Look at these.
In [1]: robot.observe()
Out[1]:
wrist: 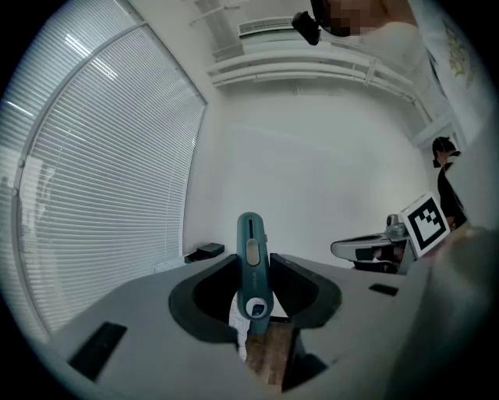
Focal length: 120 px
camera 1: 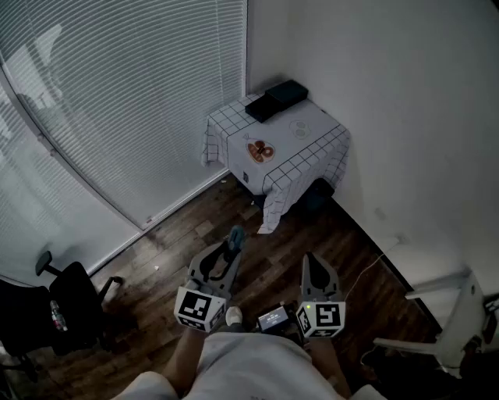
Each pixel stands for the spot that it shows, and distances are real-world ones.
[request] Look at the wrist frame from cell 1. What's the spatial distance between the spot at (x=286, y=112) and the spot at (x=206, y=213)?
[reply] Best guess: 133.5 cm.
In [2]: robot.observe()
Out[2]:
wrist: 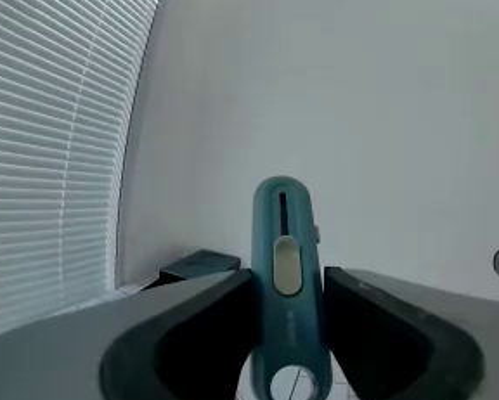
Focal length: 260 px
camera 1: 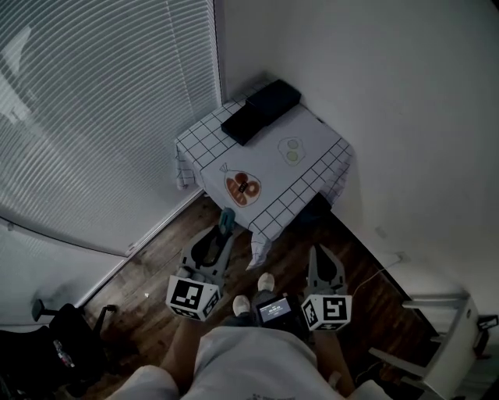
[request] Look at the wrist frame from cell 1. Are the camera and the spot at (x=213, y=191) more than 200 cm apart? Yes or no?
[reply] No.
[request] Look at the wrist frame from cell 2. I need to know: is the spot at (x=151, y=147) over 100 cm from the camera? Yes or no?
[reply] No.
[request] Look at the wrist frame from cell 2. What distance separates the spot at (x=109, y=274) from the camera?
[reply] About 67.0 cm from the camera.
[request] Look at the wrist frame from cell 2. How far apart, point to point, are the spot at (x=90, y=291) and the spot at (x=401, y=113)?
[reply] Estimated: 96.1 cm.
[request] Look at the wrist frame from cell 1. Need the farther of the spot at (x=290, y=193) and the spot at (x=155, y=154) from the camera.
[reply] That would be the spot at (x=290, y=193).
